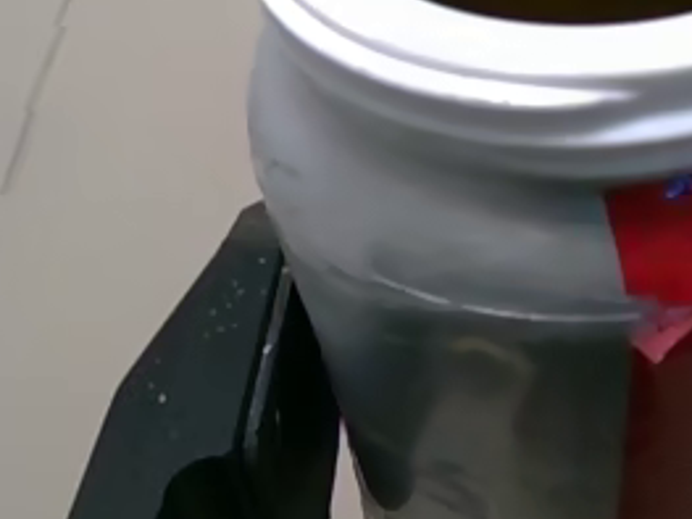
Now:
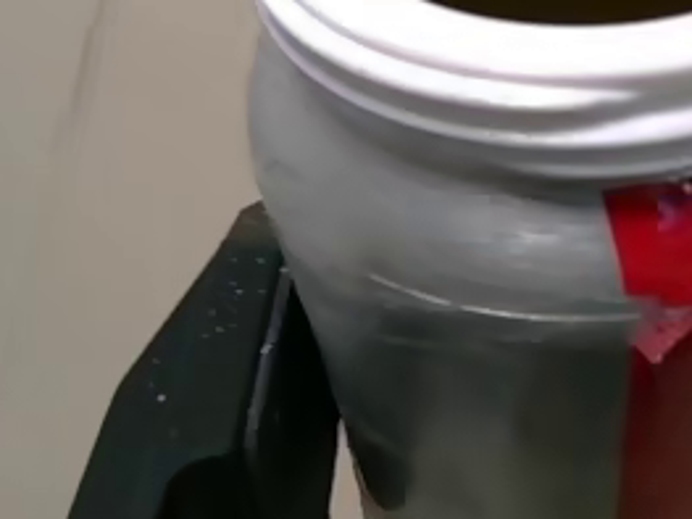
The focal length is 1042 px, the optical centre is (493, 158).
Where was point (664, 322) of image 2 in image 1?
on the gripper
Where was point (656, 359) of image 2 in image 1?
on the gripper
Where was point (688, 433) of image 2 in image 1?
on the gripper
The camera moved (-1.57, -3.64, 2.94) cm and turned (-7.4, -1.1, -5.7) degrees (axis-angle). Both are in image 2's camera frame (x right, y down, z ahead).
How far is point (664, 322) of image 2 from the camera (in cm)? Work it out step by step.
Match in image 1: it moves with the camera, so can't triangulate
Depth ≈ 6.9 cm
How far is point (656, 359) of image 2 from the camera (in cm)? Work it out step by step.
Match in image 1: it moves with the camera, so can't triangulate
Depth ≈ 7.1 cm
